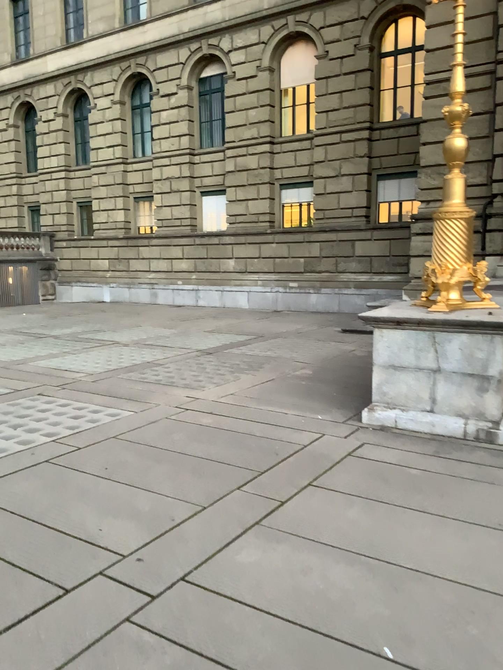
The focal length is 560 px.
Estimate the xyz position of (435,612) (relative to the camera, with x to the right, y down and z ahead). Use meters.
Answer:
(0.87, 1.35, 2.63)

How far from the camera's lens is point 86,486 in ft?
13.4

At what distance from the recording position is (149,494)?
3.96 m

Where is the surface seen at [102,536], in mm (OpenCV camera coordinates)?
(-898, 1266, 3369)

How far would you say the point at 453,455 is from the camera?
468cm

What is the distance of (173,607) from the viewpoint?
8.79 feet

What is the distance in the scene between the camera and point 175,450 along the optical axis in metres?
4.86

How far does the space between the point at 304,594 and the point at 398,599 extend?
0.46m

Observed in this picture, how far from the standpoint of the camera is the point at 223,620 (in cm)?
258

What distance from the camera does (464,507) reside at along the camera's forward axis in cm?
372

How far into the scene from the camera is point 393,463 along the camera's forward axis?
452 cm

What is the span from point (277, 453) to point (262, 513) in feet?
3.70

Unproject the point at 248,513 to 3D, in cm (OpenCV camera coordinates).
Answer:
(-1, 123, 368)

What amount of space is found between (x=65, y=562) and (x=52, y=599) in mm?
345

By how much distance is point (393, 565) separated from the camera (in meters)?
3.04
